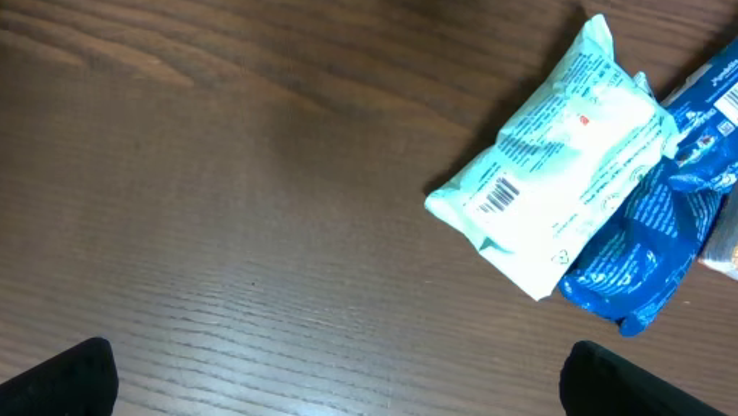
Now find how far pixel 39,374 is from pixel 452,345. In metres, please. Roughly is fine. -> around 0.23 metres
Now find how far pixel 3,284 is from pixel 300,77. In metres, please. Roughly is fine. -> around 0.20 metres
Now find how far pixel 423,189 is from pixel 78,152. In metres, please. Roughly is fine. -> around 0.19 metres
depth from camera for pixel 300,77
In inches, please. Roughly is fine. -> around 10 inches
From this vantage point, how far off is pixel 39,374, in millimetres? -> around 74 millimetres
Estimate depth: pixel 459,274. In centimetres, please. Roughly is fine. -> around 27 centimetres
